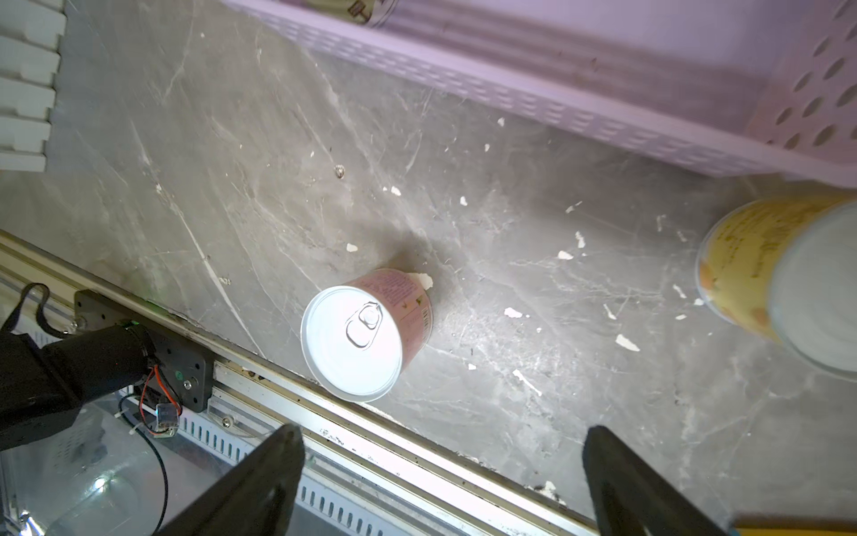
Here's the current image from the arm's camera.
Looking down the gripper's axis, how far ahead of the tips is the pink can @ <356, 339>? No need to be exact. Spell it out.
ninety-seven millimetres
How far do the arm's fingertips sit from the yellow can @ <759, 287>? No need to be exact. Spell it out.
one hundred sixty-one millimetres
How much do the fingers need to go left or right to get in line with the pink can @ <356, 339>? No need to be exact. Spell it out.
left by fifty-four millimetres
